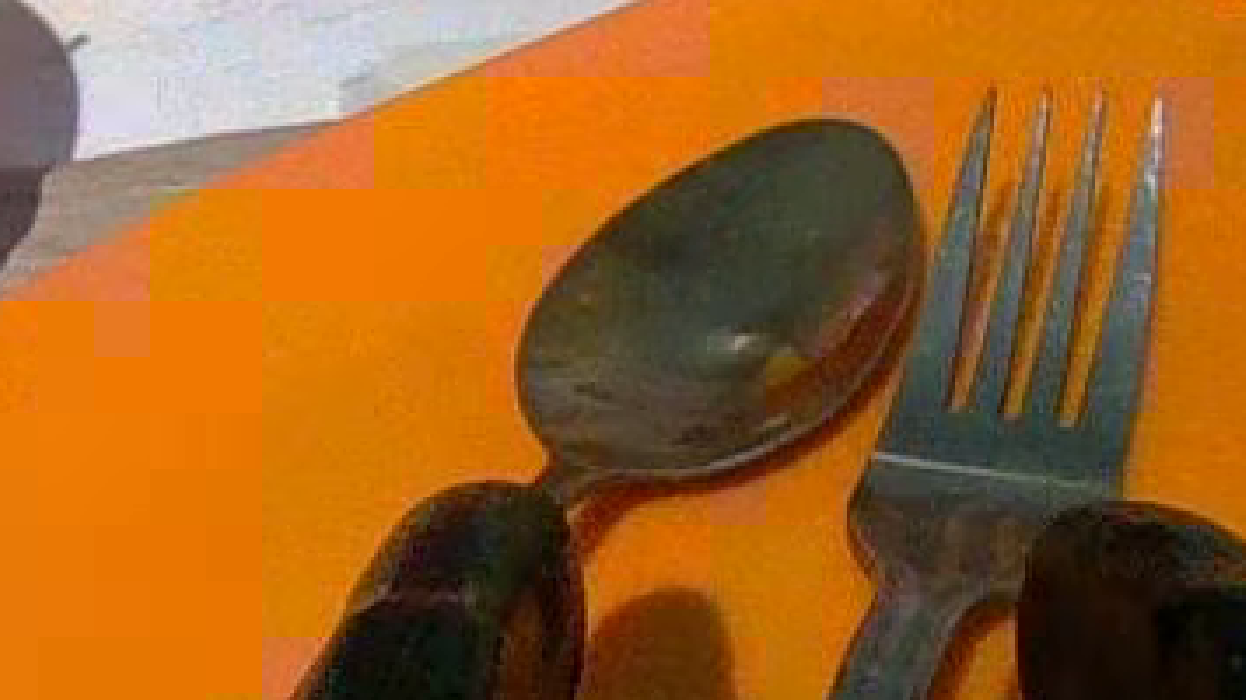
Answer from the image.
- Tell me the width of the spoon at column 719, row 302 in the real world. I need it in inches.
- 2 inches
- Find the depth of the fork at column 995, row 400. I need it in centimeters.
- 14 centimeters
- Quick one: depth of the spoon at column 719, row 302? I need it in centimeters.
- 14 centimeters
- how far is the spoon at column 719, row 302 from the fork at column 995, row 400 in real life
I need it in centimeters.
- 3 centimeters
